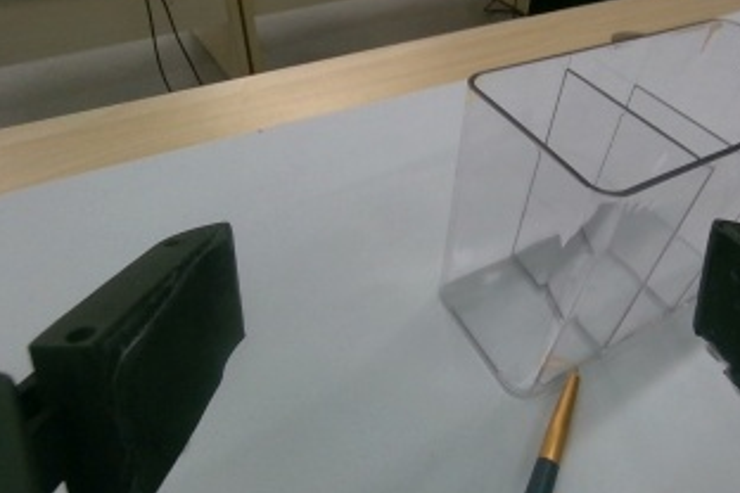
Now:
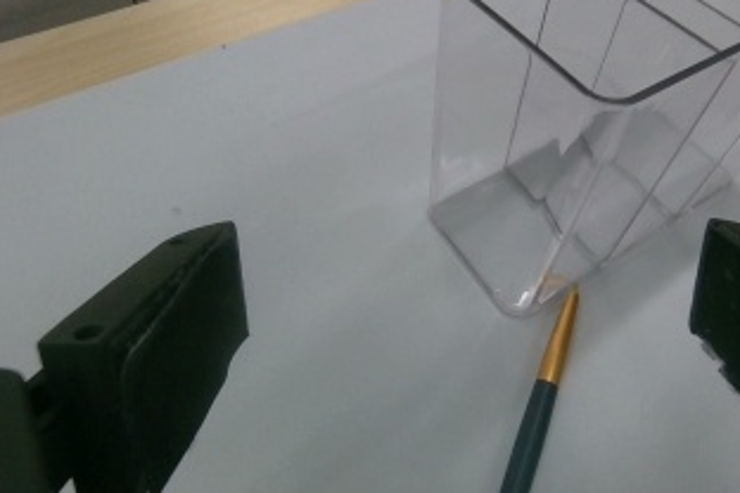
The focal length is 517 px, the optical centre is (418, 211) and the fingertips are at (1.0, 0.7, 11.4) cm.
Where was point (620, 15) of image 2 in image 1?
[617, 125]
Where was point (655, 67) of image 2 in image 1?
[647, 170]
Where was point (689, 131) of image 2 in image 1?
[677, 227]
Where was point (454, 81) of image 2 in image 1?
[471, 173]
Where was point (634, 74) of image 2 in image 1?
[629, 175]
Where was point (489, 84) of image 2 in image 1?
[503, 177]
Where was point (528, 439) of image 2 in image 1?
out of view
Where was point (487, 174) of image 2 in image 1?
[496, 259]
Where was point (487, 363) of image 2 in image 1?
[490, 439]
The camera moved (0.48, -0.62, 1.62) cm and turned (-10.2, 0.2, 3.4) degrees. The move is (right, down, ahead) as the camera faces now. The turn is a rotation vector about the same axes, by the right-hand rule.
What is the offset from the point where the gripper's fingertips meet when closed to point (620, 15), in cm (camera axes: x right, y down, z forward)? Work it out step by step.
Same point in image 1: (617, 125)
Lens distortion: small
With the camera's turn undone = (617, 125) rotated by (10.2, -0.2, -3.4) degrees = (616, 14)
Shift in x = 616 − 620 = -4 px, too small to triangulate
Estimated depth ≈ 13.7 cm
Right of the camera = (x − centre x) × depth ÷ focal length = (620 − 418) × 13.7 ÷ 517 = 5.4 cm
Down from the camera = (y − centre y) × depth ÷ focal length = (15 − 211) × 13.7 ÷ 517 = -5.2 cm
Offset = (right, down, depth) − fingertips = (5.4, -5.2, 13.7) − (1.0, 0.7, 11.4) = (4.4, -5.9, 2.3) cm
Would closing now pinch that exact spot? no
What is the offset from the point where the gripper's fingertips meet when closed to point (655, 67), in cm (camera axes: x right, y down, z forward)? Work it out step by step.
Same point in image 1: (647, 170)
Lens distortion: small
With the camera's turn undone = (647, 170) rotated by (10.2, -0.2, -3.4) degrees = (647, 61)
Shift in x = 647 − 655 = -8 px, too small to triangulate
Estimated depth ≈ 13.6 cm
Right of the camera = (x − centre x) × depth ÷ focal length = (655 − 418) × 13.6 ÷ 517 = 6.2 cm
Down from the camera = (y − centre y) × depth ÷ focal length = (67 − 211) × 13.6 ÷ 517 = -3.8 cm
Offset = (right, down, depth) − fingertips = (6.2, -3.8, 13.6) − (1.0, 0.7, 11.4) = (5.2, -4.5, 2.2) cm
Would closing now pinch that exact spot? no
